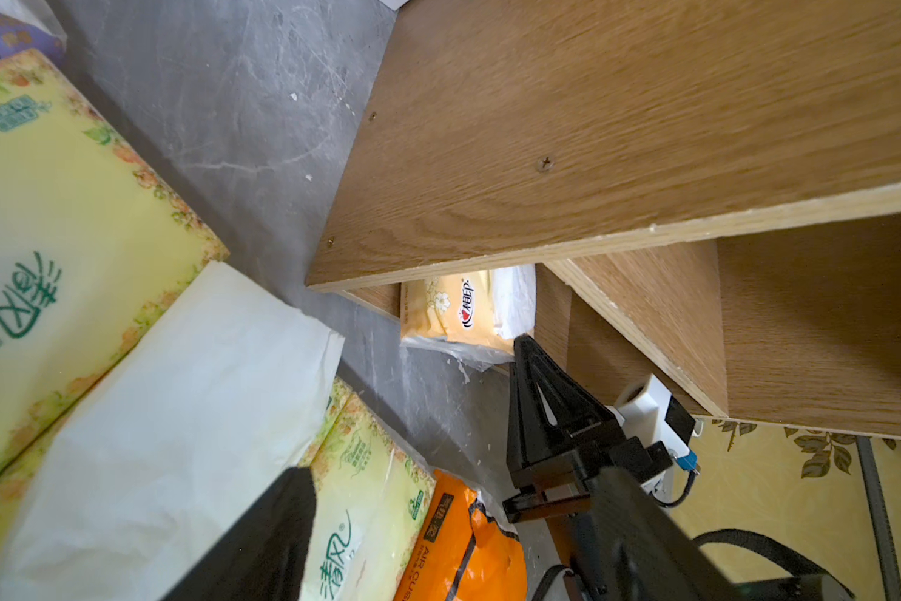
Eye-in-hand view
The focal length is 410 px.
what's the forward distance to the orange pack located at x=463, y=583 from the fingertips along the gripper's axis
About 6.6 centimeters
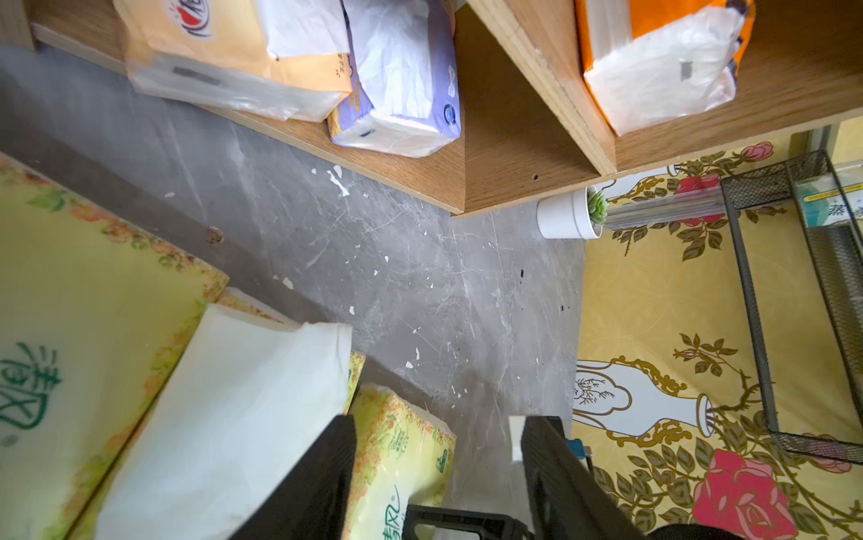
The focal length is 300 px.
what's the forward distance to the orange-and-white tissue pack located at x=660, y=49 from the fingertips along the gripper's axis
About 13.2 centimeters
